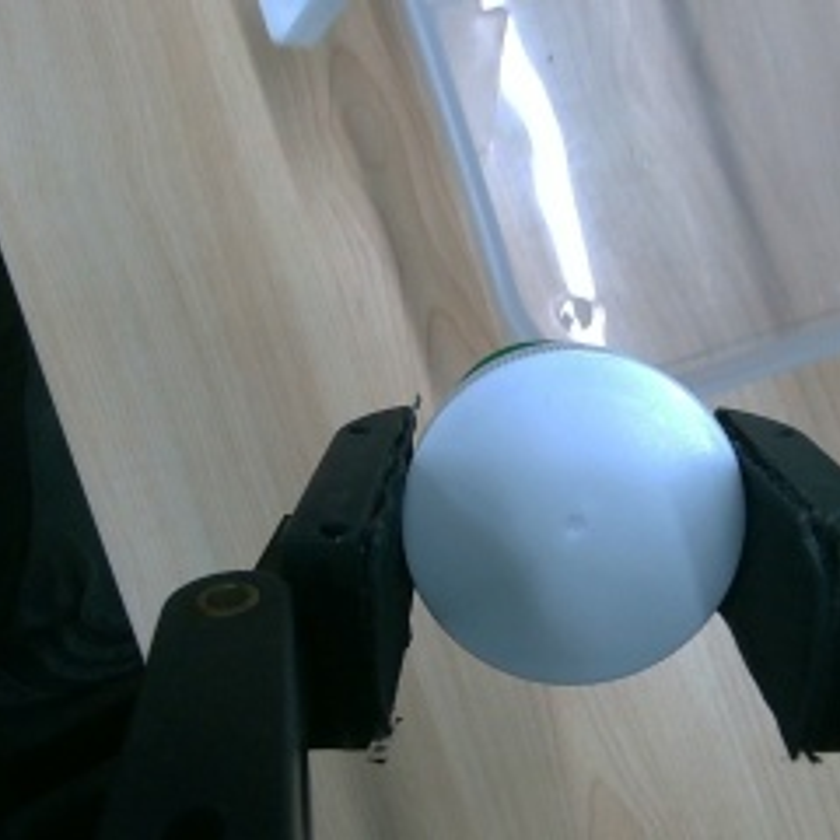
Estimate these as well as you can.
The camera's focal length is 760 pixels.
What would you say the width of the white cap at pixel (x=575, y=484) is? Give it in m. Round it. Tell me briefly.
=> The estimated width of the white cap at pixel (x=575, y=484) is 0.04 m.
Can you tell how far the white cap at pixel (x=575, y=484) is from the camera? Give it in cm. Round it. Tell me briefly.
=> The white cap at pixel (x=575, y=484) has a depth from the camera of 8 cm.
